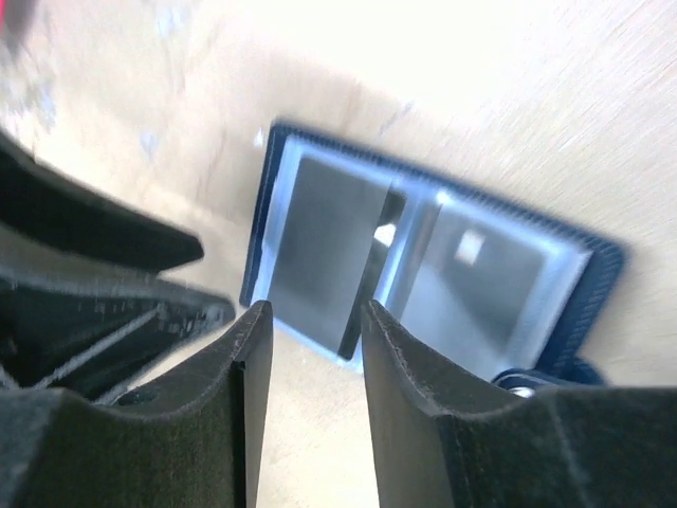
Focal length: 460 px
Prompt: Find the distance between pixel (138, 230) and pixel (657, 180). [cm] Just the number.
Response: 20

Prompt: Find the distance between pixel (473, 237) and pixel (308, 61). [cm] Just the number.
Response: 11

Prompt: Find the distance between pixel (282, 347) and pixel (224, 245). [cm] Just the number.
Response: 7

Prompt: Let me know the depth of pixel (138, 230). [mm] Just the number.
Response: 203

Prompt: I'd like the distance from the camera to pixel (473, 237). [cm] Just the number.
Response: 18

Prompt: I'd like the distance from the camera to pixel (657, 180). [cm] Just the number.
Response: 16

